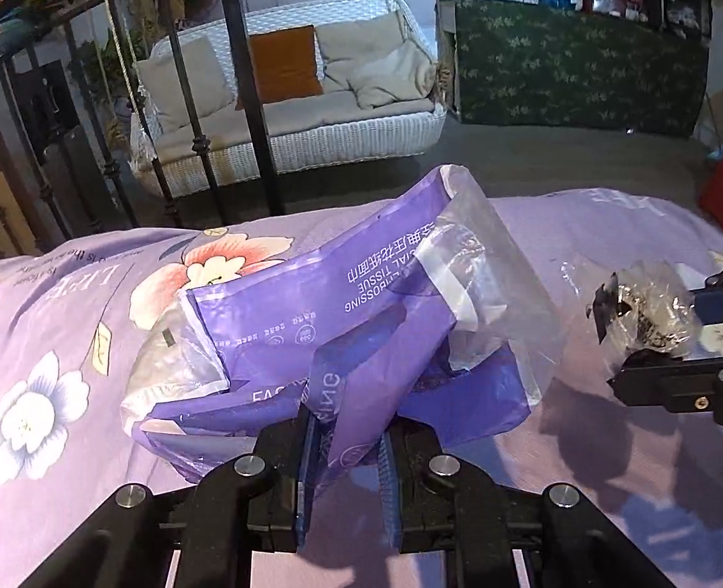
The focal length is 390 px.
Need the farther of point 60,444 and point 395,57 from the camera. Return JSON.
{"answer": "point 395,57"}
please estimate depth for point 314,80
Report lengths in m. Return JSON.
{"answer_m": 1.39}
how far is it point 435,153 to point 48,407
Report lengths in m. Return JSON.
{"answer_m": 1.69}
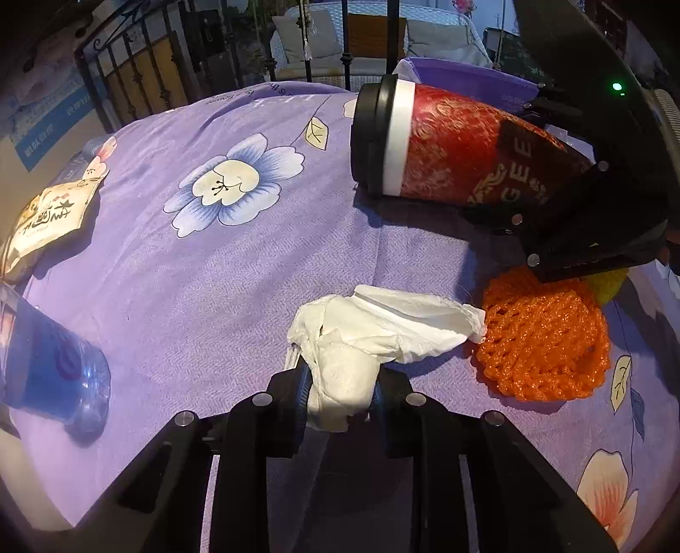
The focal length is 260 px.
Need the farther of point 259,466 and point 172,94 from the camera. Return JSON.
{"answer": "point 172,94"}
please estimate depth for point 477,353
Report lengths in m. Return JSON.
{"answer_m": 0.11}
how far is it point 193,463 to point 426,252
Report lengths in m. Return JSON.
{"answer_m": 0.15}
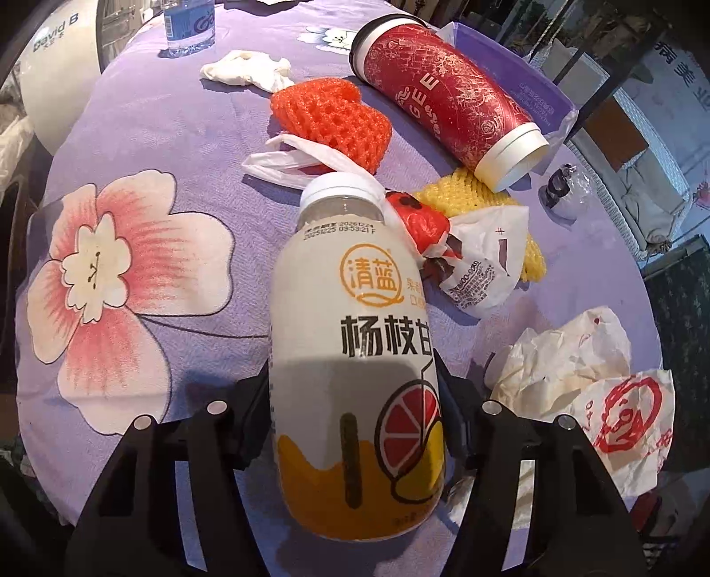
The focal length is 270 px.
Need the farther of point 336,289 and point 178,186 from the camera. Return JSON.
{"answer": "point 178,186"}
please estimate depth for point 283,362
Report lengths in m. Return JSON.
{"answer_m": 0.08}
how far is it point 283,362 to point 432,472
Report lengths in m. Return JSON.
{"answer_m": 0.06}
